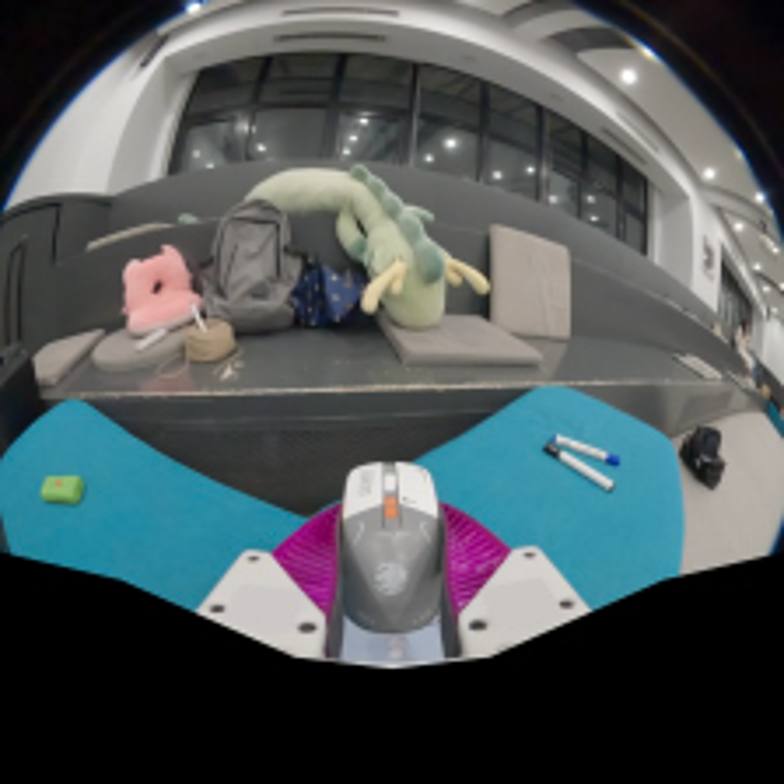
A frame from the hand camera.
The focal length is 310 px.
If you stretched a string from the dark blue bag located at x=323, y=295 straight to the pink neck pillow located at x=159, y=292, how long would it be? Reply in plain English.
Roughly 62.1 centimetres in a straight line.

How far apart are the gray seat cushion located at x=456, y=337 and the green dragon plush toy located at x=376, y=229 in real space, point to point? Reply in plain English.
42.8 centimetres

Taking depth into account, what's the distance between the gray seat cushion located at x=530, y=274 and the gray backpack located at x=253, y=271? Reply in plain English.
About 108.9 centimetres apart.

